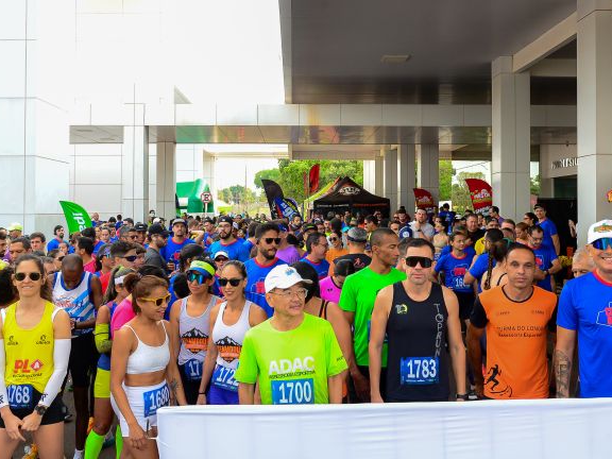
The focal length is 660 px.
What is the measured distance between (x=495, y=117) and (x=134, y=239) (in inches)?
490

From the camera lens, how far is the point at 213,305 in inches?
206

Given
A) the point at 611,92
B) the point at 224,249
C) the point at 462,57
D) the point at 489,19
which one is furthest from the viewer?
the point at 462,57

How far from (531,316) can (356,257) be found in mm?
2451

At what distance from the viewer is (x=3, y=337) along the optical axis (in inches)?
172

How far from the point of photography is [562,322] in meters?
4.22

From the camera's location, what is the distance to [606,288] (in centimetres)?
406

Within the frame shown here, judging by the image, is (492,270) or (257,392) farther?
(492,270)

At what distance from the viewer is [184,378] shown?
5.20 meters

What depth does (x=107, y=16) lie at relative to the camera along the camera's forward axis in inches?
1400

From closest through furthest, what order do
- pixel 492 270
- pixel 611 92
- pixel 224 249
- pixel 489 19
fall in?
pixel 492 270
pixel 224 249
pixel 611 92
pixel 489 19

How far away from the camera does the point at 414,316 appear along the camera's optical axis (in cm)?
442

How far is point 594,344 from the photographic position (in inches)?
160

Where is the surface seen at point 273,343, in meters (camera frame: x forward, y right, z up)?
(3.85, -0.19, -0.66)

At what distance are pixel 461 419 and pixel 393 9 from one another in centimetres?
1278

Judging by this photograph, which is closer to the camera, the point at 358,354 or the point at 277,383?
the point at 277,383

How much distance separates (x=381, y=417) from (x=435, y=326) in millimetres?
1353

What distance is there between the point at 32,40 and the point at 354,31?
7353 millimetres

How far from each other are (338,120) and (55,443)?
1942 centimetres

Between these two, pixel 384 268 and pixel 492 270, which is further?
pixel 492 270

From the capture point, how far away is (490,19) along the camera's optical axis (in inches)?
600

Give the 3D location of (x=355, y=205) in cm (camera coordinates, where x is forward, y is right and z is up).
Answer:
(2930, 218, 105)

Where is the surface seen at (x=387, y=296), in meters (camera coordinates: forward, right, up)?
(4.50, 0.55, -0.46)
